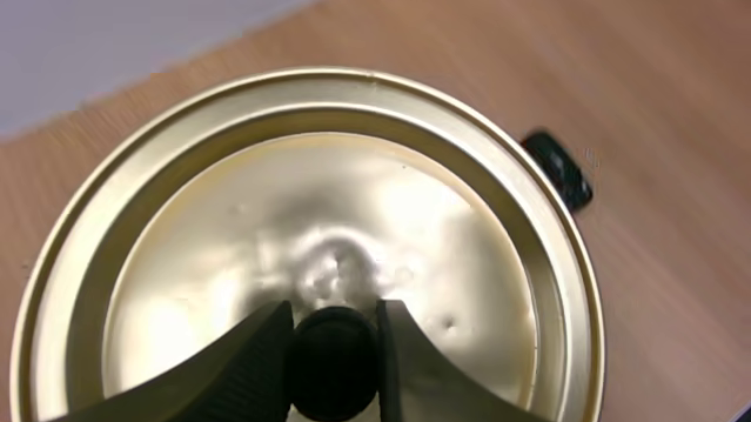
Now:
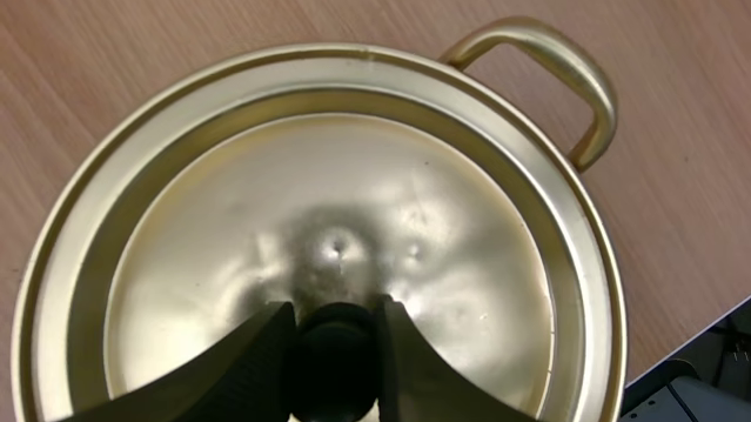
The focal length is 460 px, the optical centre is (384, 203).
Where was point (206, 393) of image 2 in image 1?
on the gripper
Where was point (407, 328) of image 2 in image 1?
on the gripper
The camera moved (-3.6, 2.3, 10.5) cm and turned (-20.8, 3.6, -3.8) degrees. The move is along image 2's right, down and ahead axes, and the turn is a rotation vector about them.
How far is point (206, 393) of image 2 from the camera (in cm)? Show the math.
Match in image 1: it moves with the camera, so can't triangulate
Estimated depth ≈ 7.3 cm
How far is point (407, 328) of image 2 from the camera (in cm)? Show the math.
Match in image 1: it moves with the camera, so can't triangulate
Estimated depth ≈ 10.3 cm
